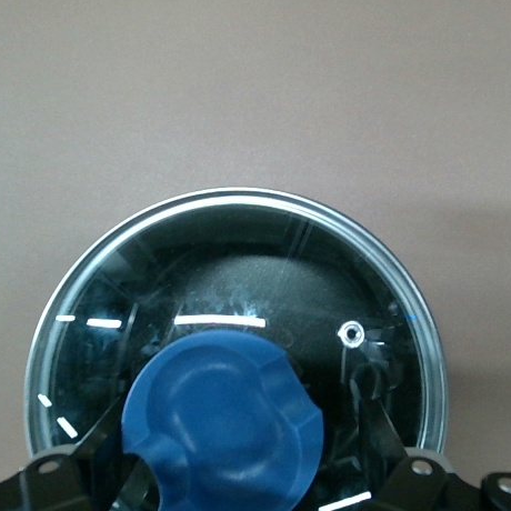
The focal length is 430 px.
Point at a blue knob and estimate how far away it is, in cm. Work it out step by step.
Location: (226, 417)
Edge pixels: (121, 420), (322, 420)
Size in the image = 322 - 121 = 201 px
Actual size ~ 6.2 cm
Distance = focal length * actual size / size in the image = 430 * 6.2 / 201 = 13.3 cm
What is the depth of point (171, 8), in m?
0.28
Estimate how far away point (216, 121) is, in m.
0.27
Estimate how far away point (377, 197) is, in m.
0.27
